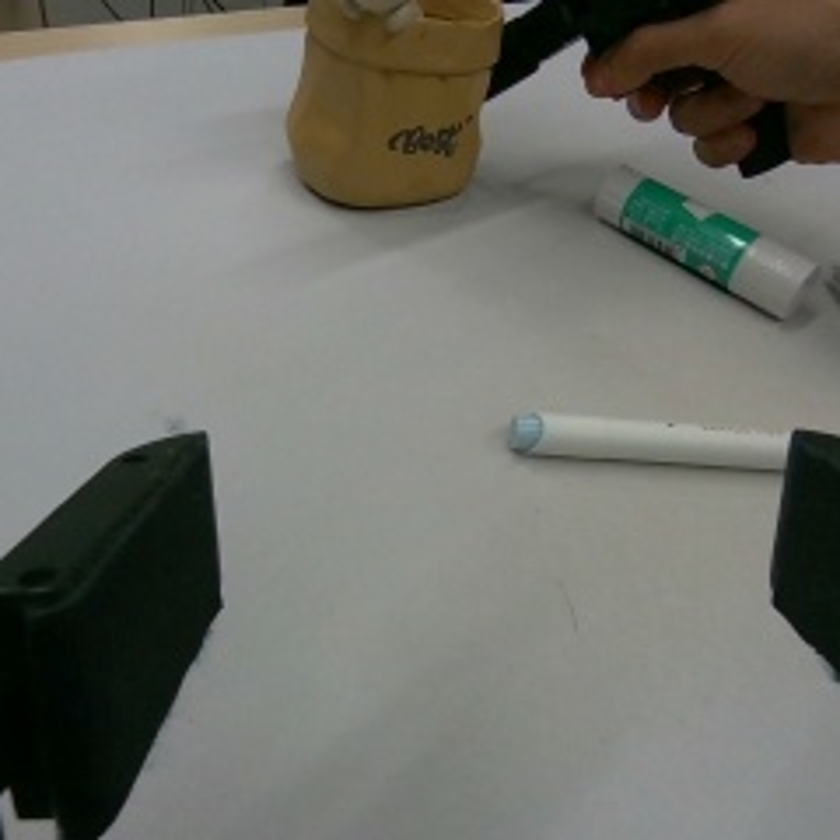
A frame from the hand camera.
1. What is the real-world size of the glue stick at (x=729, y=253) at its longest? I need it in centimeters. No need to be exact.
9 cm
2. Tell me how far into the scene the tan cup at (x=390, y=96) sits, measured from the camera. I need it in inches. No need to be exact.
11 in
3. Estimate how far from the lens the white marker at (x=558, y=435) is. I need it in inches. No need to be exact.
9 in
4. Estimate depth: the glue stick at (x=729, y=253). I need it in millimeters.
305 mm
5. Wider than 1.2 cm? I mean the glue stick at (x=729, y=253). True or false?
True
